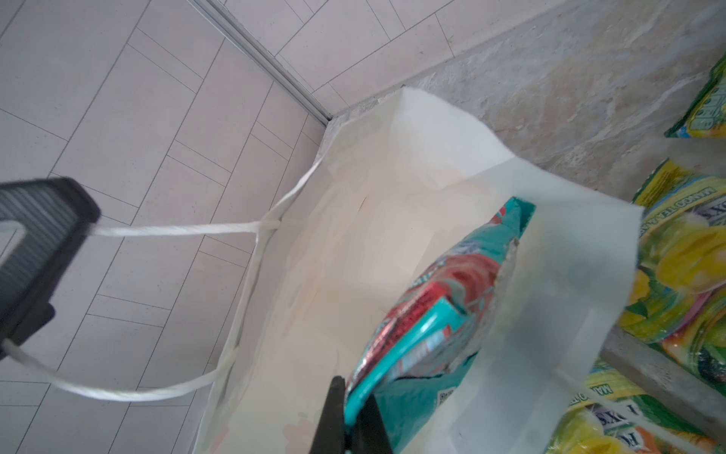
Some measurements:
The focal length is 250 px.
**I'd like to know which is nearer the camera: point (x=582, y=160) or point (x=199, y=115).**
It looks like point (x=582, y=160) is nearer.

**Depth of point (x=121, y=277) from the viewer (inches)?**
Roughly 20.6 inches from the viewpoint.

**Estimate how far from the lens point (x=586, y=421) is. Use inches.**
Its depth is about 7.5 inches.

**Which one is deeper in the image, point (x=617, y=38) or point (x=114, y=255)?**
That's point (x=114, y=255).

**how about point (x=277, y=181), is it farther than 16 inches from the camera**
Yes.

